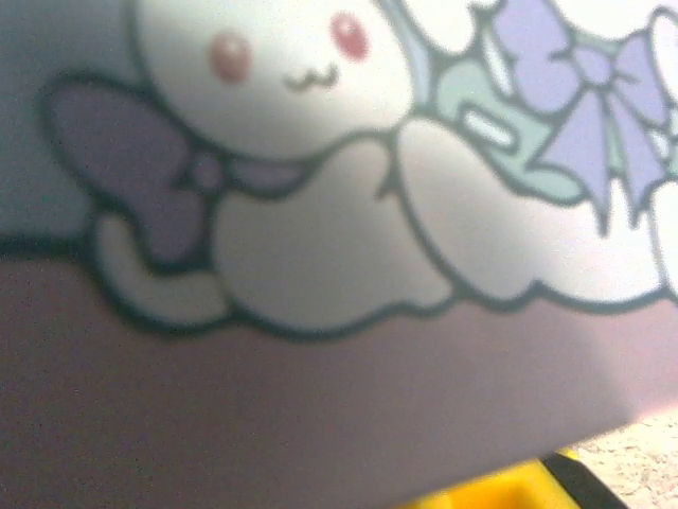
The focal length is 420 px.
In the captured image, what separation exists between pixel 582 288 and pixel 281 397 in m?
0.02

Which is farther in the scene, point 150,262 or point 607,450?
point 607,450

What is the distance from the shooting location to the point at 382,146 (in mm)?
25

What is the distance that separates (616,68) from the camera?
0.03 meters

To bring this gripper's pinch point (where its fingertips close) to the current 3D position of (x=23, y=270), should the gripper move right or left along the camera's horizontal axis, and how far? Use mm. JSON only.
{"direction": "left", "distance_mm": 17}

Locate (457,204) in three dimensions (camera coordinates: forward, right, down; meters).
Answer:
(0.026, 0.007, -0.003)

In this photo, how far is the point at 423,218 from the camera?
25 mm

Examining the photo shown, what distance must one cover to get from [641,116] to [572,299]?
1.8 cm

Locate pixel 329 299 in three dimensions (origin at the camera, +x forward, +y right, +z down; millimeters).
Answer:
(24, -1, 3)

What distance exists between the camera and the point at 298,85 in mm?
24

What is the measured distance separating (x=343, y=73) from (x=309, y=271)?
1.2 cm

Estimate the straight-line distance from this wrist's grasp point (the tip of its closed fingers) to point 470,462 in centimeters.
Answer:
7.1

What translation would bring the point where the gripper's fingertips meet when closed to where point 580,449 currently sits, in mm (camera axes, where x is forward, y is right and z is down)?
(50, 81, 32)

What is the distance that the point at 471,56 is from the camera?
0.03 m

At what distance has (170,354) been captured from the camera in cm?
2.2

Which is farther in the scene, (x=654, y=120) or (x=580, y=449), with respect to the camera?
(x=580, y=449)

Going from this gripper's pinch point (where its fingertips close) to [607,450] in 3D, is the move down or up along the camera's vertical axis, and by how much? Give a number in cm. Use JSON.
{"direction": "down", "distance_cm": 3.6}

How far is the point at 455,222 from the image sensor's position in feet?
0.09

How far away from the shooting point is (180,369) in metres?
0.02

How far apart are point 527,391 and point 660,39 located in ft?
0.11

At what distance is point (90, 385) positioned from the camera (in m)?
0.02

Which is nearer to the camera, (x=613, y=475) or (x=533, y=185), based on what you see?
(x=533, y=185)

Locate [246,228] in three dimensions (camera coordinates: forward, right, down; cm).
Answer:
(2.3, -0.5, -0.1)
